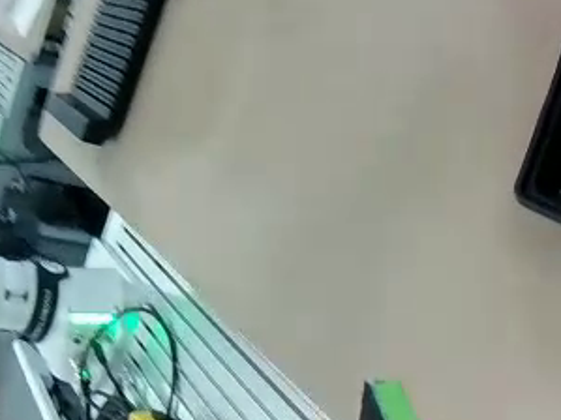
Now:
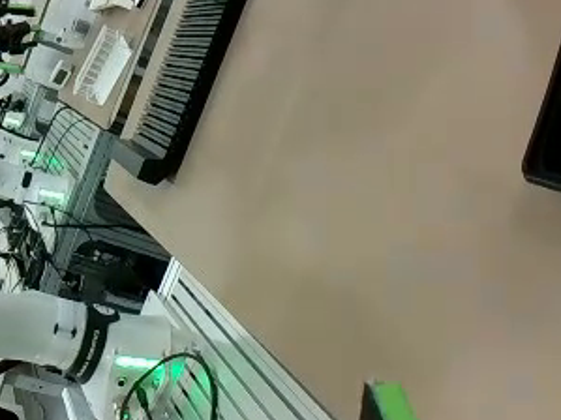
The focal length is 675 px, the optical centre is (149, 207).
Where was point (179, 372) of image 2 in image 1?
[134, 326]
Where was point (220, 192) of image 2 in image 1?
[171, 158]
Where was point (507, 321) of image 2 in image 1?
[494, 335]
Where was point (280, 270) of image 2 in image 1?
[246, 252]
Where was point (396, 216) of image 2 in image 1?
[371, 210]
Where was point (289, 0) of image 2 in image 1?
out of view
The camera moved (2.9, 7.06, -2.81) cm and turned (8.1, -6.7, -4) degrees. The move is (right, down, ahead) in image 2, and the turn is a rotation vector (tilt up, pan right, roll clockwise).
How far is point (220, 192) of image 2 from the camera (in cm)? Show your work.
Same point in image 1: (171, 158)
Lens distortion: small
Corrected for the turn = (171, 158) rotated by (-8.1, 6.7, 4) degrees = (251, 258)
Parallax in y = 258 - 192 = 66 px
Pixels from centre = 258 - 207 = 51 px
Depth = (focal length * move down - pixels from centre * move ahead) / parallax = (675 * 7.06 - 51 * (-2.81)) / 66 = (4765.5 - (-143.31)) / 66 = 4908.81 / 66 = 74.4 cm
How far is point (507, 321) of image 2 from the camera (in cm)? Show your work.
Same point in image 1: (494, 335)
Lens distortion: too large to triangulate
Depth ≈ 33.5 cm
